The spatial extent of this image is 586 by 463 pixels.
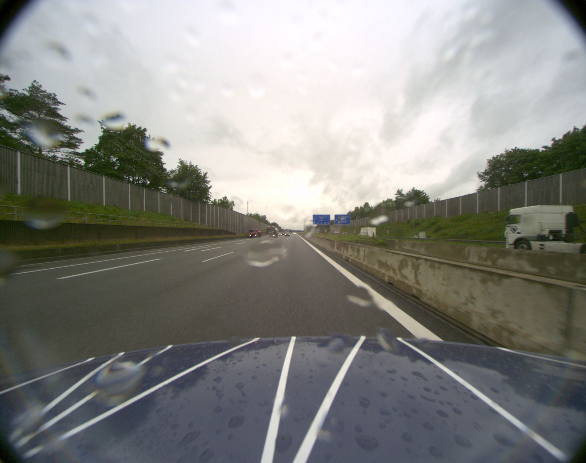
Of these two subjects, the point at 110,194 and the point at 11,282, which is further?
the point at 110,194

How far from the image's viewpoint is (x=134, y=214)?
2787 centimetres

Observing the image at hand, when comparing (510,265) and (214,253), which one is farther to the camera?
(214,253)

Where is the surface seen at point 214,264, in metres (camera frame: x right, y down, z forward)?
(-4.44, 1.69, 11.48)

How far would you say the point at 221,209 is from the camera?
2279 inches

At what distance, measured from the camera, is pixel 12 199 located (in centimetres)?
1668

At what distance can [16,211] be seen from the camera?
614 inches

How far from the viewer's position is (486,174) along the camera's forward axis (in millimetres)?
37295

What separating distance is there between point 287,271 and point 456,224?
4274 centimetres

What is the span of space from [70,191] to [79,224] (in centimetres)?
726

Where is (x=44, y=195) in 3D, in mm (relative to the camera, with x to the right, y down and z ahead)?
(-24203, -3692, 19916)

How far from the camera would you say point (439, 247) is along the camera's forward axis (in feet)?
31.7

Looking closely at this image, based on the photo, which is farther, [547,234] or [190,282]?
[547,234]

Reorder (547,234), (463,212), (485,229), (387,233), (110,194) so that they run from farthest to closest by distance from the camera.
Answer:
(387,233)
(463,212)
(485,229)
(110,194)
(547,234)

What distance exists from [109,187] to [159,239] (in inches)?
369

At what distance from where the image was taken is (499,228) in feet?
95.5

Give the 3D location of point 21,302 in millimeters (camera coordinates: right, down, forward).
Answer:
(-7334, 1851, 5540)

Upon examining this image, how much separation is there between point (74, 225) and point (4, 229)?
4289 mm

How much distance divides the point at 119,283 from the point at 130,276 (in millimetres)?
1329

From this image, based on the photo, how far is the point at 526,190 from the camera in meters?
30.5

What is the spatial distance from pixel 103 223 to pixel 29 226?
7039mm

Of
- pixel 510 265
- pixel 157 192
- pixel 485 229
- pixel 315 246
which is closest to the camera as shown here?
pixel 510 265

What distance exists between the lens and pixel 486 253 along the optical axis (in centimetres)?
726
